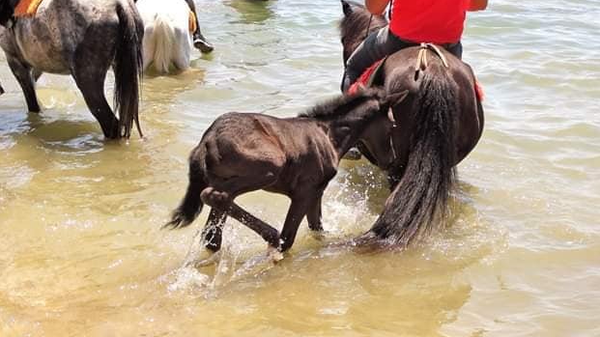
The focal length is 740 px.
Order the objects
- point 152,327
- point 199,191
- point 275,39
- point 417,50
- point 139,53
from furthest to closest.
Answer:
1. point 275,39
2. point 139,53
3. point 417,50
4. point 199,191
5. point 152,327

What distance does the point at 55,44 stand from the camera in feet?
20.8

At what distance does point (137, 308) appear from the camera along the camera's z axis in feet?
12.0

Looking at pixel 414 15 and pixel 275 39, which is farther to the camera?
pixel 275 39

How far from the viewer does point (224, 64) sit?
9.79 metres

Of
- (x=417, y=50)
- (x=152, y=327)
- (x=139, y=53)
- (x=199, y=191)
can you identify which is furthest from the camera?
(x=139, y=53)

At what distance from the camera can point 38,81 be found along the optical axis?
337 inches

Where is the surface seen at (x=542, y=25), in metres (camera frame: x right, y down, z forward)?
(3.88, -2.29, 11.91)

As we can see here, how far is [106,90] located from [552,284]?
18.4 ft

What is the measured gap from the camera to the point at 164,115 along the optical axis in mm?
7403

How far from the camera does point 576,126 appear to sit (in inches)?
276

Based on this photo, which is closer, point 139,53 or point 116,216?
point 116,216

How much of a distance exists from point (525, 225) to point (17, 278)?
325 cm

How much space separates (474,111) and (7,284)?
3.06 m

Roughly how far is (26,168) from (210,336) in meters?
3.01

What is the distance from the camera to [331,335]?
11.5 feet

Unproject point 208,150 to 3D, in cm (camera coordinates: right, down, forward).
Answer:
(-49, -10, 390)

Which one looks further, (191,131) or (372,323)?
(191,131)

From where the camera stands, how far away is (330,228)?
16.3 ft

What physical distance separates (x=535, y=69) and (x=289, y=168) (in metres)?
5.88

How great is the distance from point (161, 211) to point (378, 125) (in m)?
1.60

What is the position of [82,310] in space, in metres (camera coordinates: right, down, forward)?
(-1.07, 0.70, 3.60)

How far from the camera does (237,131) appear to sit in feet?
12.8
